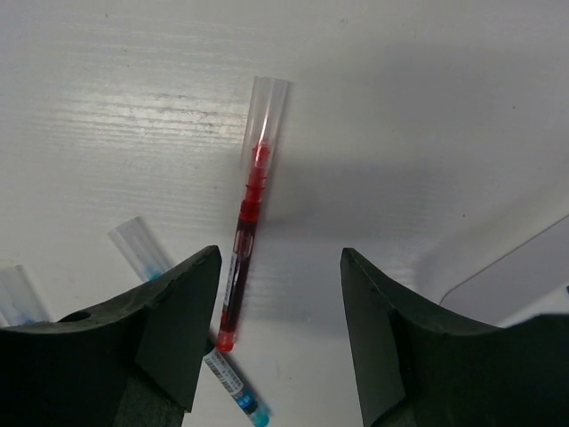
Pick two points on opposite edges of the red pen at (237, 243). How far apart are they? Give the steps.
Real size ≈ 14.0 cm
Edges: (217, 345), (272, 78)
Size in pixels = √((272 - 217)² + (345 - 78)²) = 273 px
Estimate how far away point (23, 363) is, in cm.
4.7
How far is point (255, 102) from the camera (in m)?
0.159
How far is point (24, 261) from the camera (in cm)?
17.8
